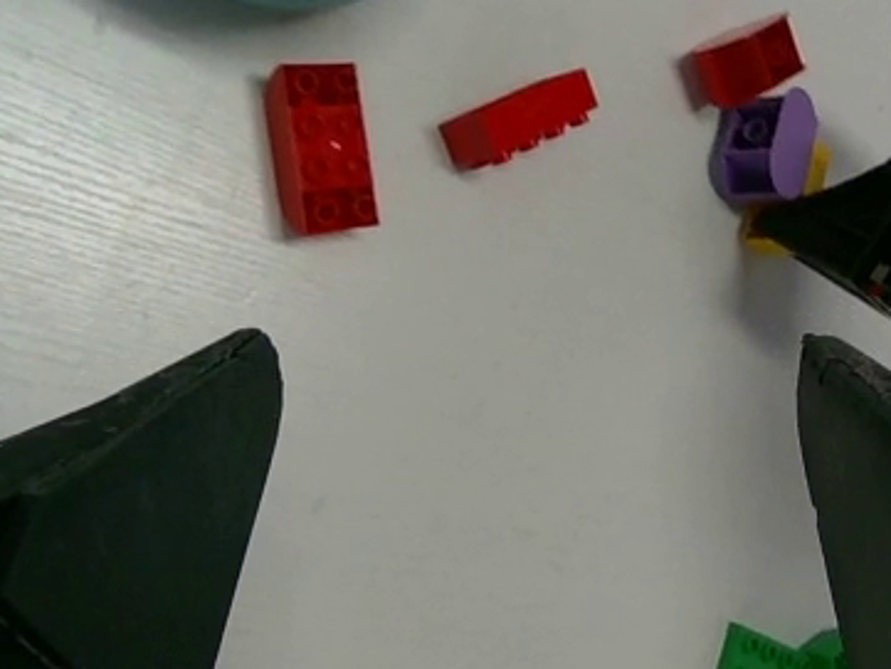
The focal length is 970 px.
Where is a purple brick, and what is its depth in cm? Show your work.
Location: (766, 137)
Edge pixels: (713, 156), (813, 140)
Size in the image = √((813 - 713)² + (156 - 140)²) = 101 px
Real size ≈ 5.7 cm
Distance from the camera = focal length × real size / size in the image = 970 × 5.7 / 101 = 54.7 cm
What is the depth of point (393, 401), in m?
0.393
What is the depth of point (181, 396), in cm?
11.3
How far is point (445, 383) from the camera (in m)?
0.410
